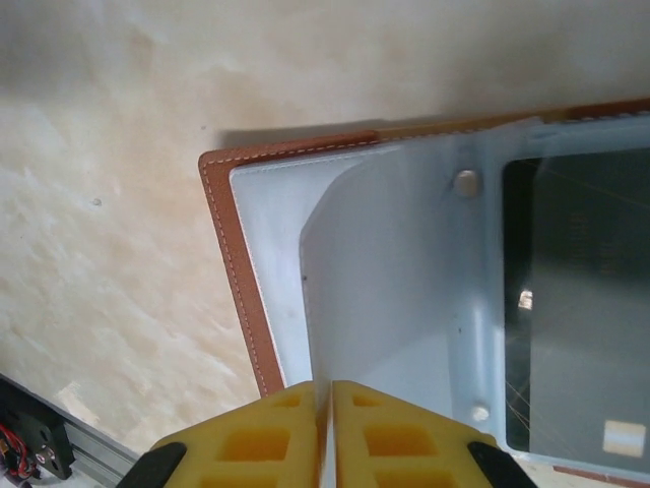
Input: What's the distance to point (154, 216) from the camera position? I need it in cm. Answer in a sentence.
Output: From the viewpoint of this photo, point (154, 216) is 15.7 cm away.
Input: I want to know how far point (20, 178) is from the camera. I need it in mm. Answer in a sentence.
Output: From the viewpoint of this photo, point (20, 178) is 186 mm away.
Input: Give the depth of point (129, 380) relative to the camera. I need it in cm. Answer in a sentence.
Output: Looking through the camera, point (129, 380) is about 22.1 cm away.
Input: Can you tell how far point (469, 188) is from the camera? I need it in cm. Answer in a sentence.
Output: Along the camera's viewing axis, point (469, 188) is 9.6 cm out.
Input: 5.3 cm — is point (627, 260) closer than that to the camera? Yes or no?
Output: No.
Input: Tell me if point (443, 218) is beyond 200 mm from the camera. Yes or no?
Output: No.
